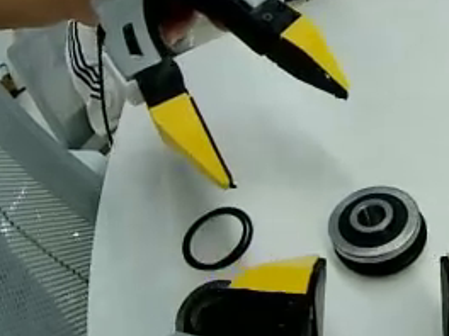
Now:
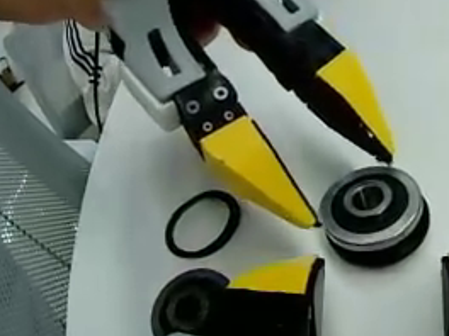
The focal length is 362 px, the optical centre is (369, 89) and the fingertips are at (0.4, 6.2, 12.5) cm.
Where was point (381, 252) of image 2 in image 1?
[383, 264]
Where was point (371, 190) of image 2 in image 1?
[374, 209]
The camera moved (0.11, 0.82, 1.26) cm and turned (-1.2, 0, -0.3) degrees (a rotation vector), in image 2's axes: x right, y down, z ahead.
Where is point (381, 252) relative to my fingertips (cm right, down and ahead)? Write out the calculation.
Same point in image 1: (383, 264)
Lens distortion: too large to triangulate
Estimated depth: about 12.6 cm
Right of the camera: about 0.5 cm
Down from the camera: about 6.1 cm
From the fingertips = (right, down, depth) - fingertips = (0.5, 6.1, 12.6) - (0.4, 6.2, 12.5) = (0.1, -0.1, 0.1) cm
Would the fingertips close on that exact spot? yes
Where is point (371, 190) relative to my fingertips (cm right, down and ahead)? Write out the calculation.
Same point in image 1: (374, 209)
Lens distortion: too large to triangulate
Estimated depth: about 14.2 cm
Right of the camera = (x - centre x) * depth / focal length = (371 - 369) * 14.2 / 362 = 0.1 cm
Down from the camera = (y - centre y) * depth / focal length = (190 - 89) * 14.2 / 362 = 4.0 cm
From the fingertips = (right, down, depth) - fingertips = (0.1, 4.0, 14.2) - (0.4, 6.2, 12.5) = (-0.3, -2.2, 1.7) cm
Would the fingertips close on that exact spot? no
